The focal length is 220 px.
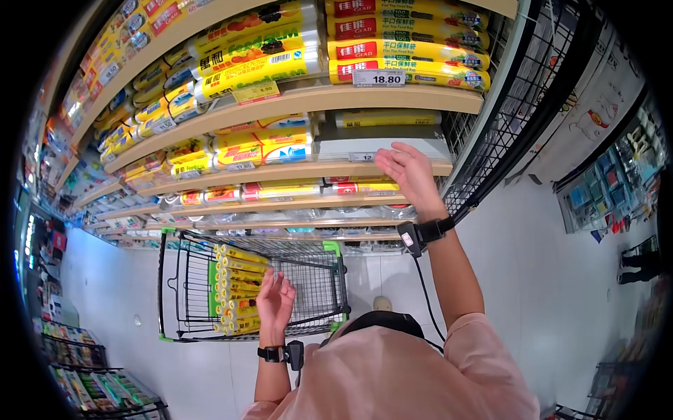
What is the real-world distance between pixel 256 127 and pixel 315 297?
84.4cm

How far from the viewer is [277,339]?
407 mm

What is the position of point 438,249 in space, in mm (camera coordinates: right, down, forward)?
(181, 69, 352)

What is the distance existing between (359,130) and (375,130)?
1.83 inches

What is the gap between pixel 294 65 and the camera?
29.2 cm

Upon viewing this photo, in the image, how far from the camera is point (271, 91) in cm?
34.8

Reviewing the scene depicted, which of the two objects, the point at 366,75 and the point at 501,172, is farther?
the point at 501,172

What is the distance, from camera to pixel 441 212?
361 mm

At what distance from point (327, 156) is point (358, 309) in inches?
46.35

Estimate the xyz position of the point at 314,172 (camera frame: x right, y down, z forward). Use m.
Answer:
(-0.072, -0.122, 0.693)

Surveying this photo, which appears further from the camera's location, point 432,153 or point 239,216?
point 239,216

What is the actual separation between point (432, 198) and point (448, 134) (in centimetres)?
32.7

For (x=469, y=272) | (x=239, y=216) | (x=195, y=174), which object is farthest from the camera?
(x=239, y=216)

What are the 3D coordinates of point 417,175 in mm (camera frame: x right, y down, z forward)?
(148, -65, 379)

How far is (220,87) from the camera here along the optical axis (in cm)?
31.5

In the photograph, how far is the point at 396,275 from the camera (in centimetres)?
144.8

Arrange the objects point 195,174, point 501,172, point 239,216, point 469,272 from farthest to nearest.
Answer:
point 239,216 > point 195,174 > point 501,172 > point 469,272

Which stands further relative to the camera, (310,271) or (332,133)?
(310,271)

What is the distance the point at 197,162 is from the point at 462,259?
74.2 cm

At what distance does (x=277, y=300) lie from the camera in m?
0.47

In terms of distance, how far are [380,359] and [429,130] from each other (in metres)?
0.60

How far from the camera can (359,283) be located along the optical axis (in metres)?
1.47

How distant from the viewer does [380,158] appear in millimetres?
432
